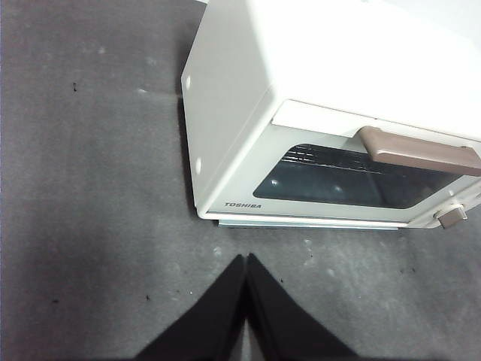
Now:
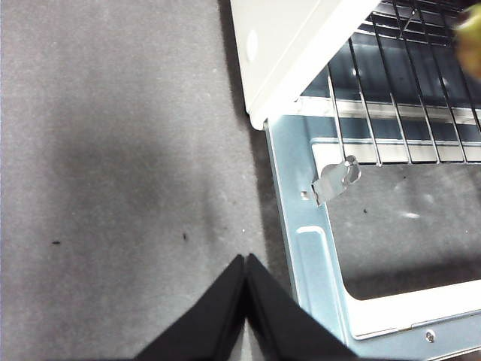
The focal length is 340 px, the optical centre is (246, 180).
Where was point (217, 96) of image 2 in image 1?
[176, 197]
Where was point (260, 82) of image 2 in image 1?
[204, 190]
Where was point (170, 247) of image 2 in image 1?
[137, 305]
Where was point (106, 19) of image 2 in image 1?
[101, 145]
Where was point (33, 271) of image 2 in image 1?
[37, 321]
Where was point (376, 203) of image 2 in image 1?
[290, 274]
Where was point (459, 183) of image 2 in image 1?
[353, 261]
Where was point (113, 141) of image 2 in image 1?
[100, 229]
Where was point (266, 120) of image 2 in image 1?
[209, 214]
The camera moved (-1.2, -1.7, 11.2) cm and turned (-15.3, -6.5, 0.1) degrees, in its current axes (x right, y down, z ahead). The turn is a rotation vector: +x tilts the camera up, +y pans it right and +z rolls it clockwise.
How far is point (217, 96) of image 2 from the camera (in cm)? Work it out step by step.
In image 1: (176, 197)
Lens distortion: small
Without the rotation = (176, 197) rotated by (15.3, 6.5, -0.1) degrees = (215, 105)
Shift in y = 105 - 96 = 9 px, too small to triangulate
Depth ≈ 27.1 cm
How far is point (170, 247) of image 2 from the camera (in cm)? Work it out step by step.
In image 1: (137, 305)
Lens distortion: small
Without the rotation = (137, 305) rotated by (15.3, 6.5, -0.1) degrees = (183, 207)
Shift in y = 207 - 247 = -40 px
Pixels from centre = 207 - 180 = 27 px
Depth = (focal length * move down - pixels from centre * move ahead) / shift = (340 * (-1.7) - 27 * 11.2) / (-40) = (-578 - 302.4) / (-40) = -880.4 / (-40) = 22.0 cm
